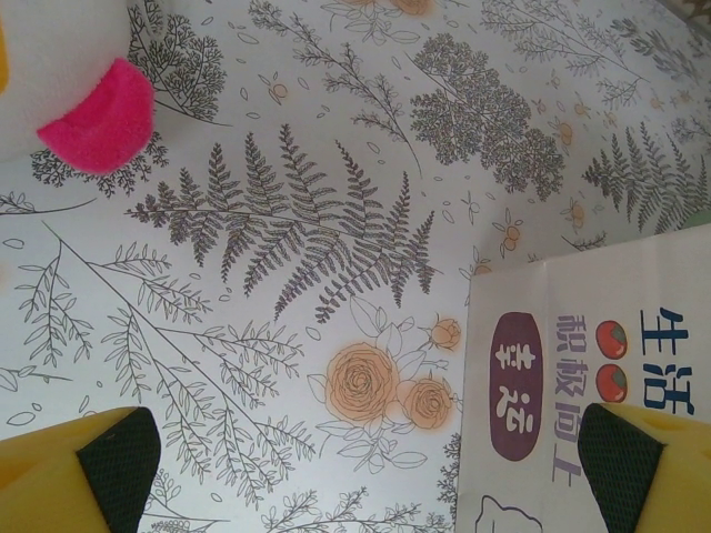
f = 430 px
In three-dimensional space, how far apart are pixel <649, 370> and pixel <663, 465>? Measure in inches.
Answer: 3.9 inches or so.
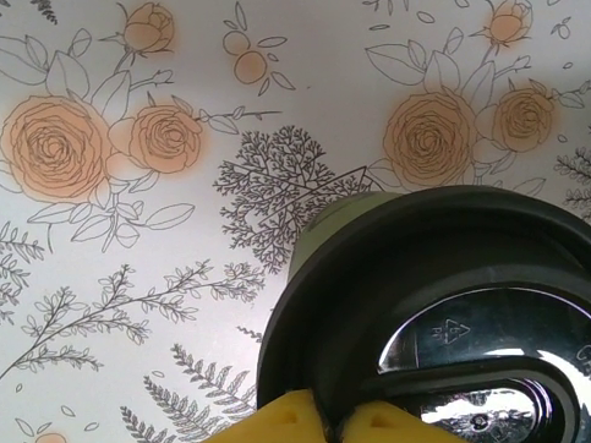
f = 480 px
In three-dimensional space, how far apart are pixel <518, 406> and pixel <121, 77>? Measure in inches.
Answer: 6.7 inches or so.
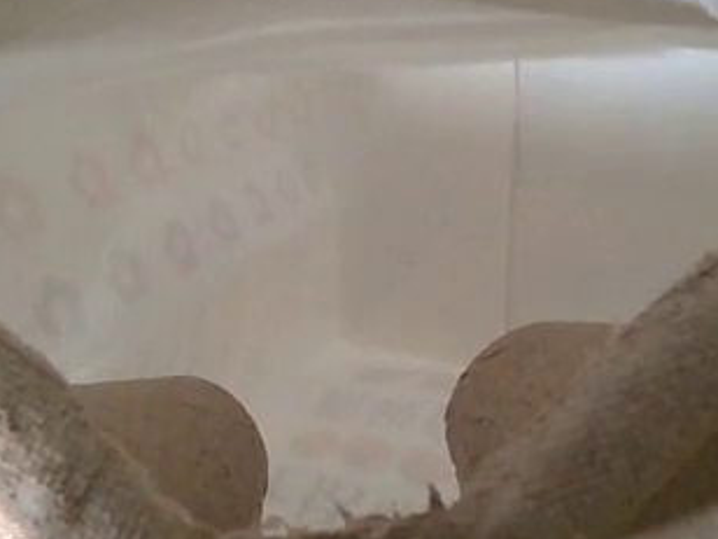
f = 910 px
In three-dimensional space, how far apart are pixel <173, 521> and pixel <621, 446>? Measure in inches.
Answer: 1.3 inches or so.
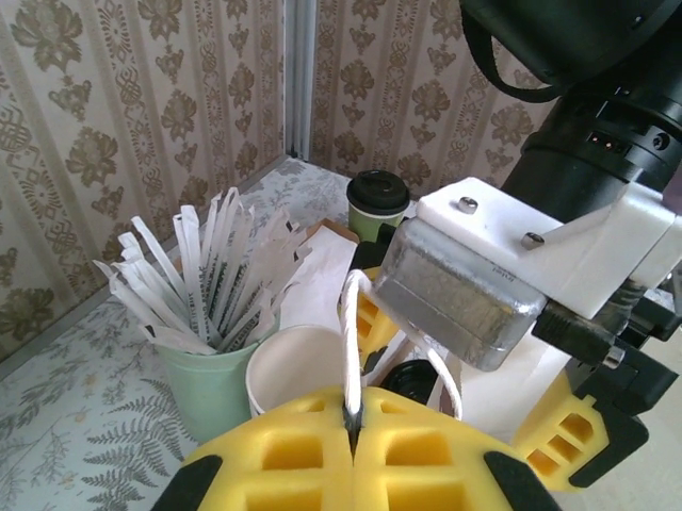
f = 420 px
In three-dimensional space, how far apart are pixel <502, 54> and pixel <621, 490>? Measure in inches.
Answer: 22.9 inches or so.
